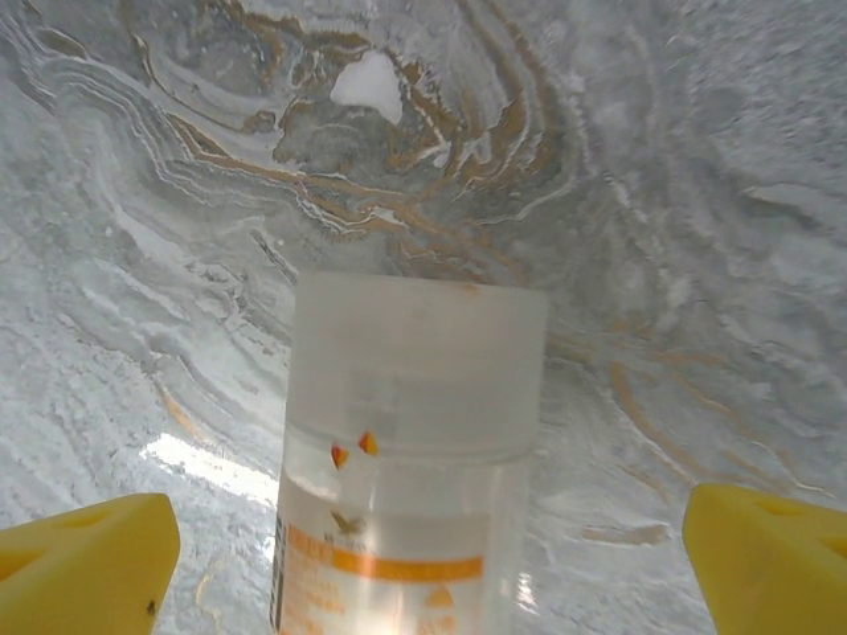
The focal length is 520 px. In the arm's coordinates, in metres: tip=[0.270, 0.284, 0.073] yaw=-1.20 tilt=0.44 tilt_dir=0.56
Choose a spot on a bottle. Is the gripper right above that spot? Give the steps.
Bottle: pixel (416, 373)
Where the gripper would land: (431, 510)
Gap right in the picture ≈ -0.003 m
Gap up in the picture ≈ 0.025 m
Picture right, in the arm's axes = (cos(yaw), sin(yaw)) = (cos(-1.20), sin(-1.20)) = (0.362, -0.932)
Picture up, in the arm's axes = (-sin(yaw), cos(yaw)) = (0.932, 0.362)
Move = gap right × picture right + gap up × picture up = -0.003 × (0.362, -0.932) + 0.025 × (0.932, 0.362) = (0.022, 0.012) m
Target = tip + move = (0.270, 0.284) + (0.022, 0.012) = (0.292, 0.296) m
Distance to move = √(0.022² + 0.012²) = 0.025 m
Lined up (within 0.02 m)? 0.025 ≥ 0.02, so no
